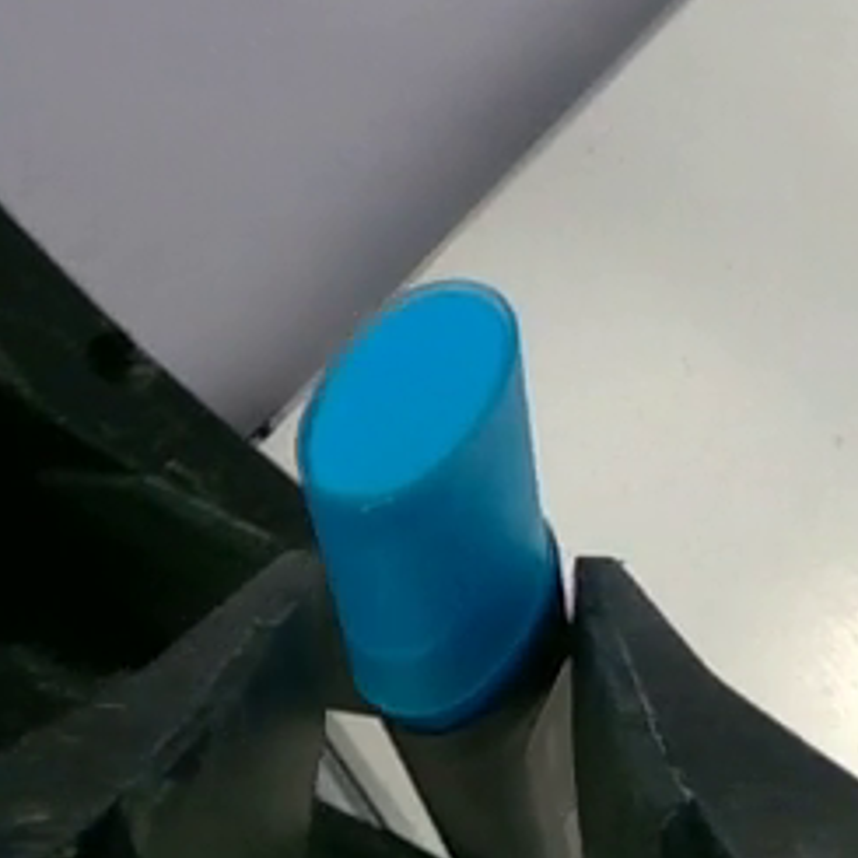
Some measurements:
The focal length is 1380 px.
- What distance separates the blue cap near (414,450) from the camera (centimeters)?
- ~11.1 cm
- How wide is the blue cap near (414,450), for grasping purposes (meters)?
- ~0.020 m
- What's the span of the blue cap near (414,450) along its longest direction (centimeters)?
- ~3.9 cm
